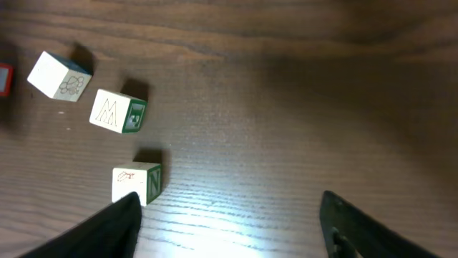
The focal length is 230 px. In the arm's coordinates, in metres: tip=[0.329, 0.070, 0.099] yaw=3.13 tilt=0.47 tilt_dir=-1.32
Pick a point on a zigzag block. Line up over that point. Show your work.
Zigzag block: at (117, 113)
Going straight down, the gripper lands at: (243, 171)
Error right in the picture ≈ -0.101 m
Error up in the picture ≈ 0.049 m
Picture right, in the arm's axes = (cos(yaw), sin(yaw)) = (cos(3.13), sin(3.13)) = (-1.000, 0.012)
Picture up, in the arm's axes = (-sin(yaw), cos(yaw)) = (-0.012, -1.000)
Move = error right × picture right + error up × picture up = -0.101 × (-1.000, 0.012) + 0.049 × (-0.012, -1.000) = (0.100, -0.050) m
Target = tip + move = (0.329, 0.070) + (0.100, -0.050) = (0.429, 0.020) m
Distance to move = √(0.100² + (-0.050)²) = 0.112 m
Lined up before the move (within 0.02 m)? 0.112 ≥ 0.02, so no
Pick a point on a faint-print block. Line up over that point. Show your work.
Faint-print block: at (61, 75)
Going straight down, the gripper lands at: (243, 171)
Error right in the picture ≈ -0.153 m
Error up in the picture ≈ 0.081 m
Picture right, in the arm's axes = (cos(yaw), sin(yaw)) = (cos(3.13), sin(3.13)) = (-1.000, 0.012)
Picture up, in the arm's axes = (-sin(yaw), cos(yaw)) = (-0.012, -1.000)
Move = error right × picture right + error up × picture up = -0.153 × (-1.000, 0.012) + 0.081 × (-0.012, -1.000) = (0.152, -0.083) m
Target = tip + move = (0.329, 0.070) + (0.152, -0.083) = (0.481, -0.013) m
Distance to move = √(0.152² + (-0.083)²) = 0.173 m
Lined up before the move (within 0.02 m)? 0.173 ≥ 0.02, so no
